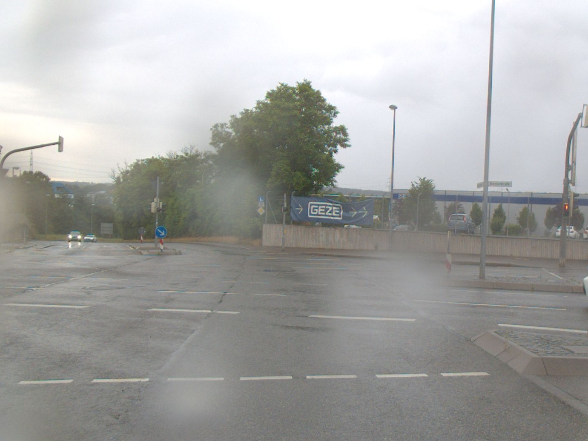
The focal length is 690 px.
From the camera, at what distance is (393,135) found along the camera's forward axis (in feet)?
128

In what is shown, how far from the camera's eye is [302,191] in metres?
50.2

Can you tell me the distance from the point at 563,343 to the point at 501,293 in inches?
323

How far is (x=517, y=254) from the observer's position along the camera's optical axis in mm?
34259

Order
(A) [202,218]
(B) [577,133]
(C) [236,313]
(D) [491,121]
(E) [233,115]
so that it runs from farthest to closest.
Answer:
1. (A) [202,218]
2. (E) [233,115]
3. (B) [577,133]
4. (D) [491,121]
5. (C) [236,313]

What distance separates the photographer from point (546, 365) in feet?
23.6

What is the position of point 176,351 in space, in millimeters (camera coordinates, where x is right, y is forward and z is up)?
(-1395, 8324, -1494)

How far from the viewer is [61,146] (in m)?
42.4

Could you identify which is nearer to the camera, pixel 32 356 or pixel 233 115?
pixel 32 356

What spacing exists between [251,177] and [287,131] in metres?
6.47

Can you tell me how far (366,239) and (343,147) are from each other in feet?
38.0

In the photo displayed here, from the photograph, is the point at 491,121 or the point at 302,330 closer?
the point at 302,330

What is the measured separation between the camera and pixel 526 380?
6795 millimetres

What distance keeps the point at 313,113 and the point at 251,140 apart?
5.92m

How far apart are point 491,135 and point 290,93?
30.7 metres

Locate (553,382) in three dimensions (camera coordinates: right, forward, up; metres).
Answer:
(2.59, 6.72, -1.54)

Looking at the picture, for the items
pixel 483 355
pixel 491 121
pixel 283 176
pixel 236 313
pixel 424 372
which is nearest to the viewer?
pixel 424 372

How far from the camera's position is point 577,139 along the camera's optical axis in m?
31.5

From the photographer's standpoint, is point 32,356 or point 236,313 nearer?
point 32,356

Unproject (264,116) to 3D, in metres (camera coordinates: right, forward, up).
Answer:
(-2.09, 49.02, 7.02)

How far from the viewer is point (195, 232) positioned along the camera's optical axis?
252ft

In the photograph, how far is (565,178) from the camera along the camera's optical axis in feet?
101

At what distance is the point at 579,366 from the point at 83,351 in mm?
5744
